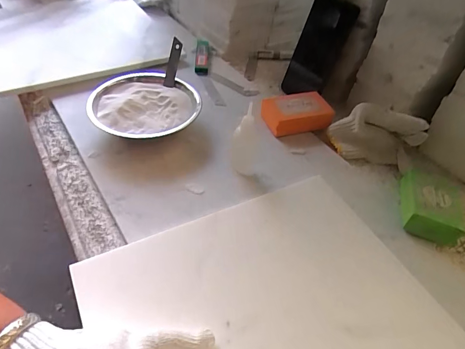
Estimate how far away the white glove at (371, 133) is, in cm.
49.9
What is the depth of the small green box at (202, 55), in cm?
66.6
